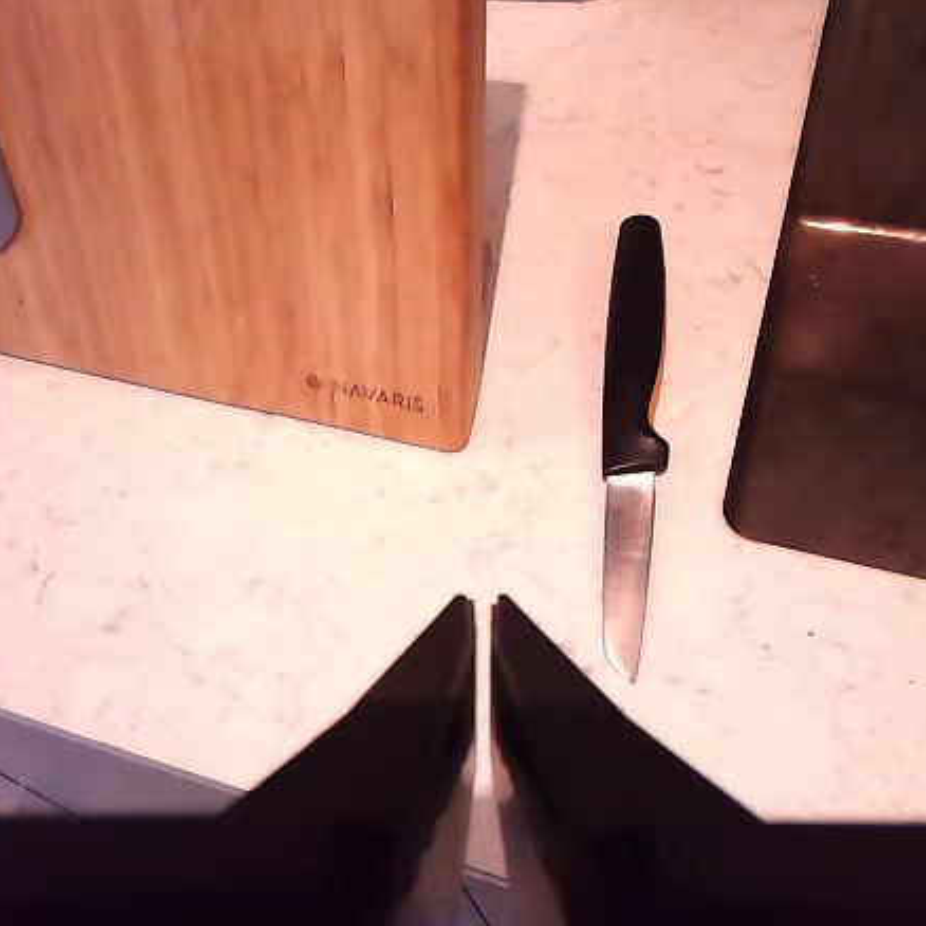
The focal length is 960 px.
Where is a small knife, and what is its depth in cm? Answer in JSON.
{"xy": [633, 356], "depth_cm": 37.8}
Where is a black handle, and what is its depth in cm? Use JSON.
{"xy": [633, 449], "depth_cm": 35.9}
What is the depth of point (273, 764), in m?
0.318
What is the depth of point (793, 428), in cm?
62.0
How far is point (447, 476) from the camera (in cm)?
37.4
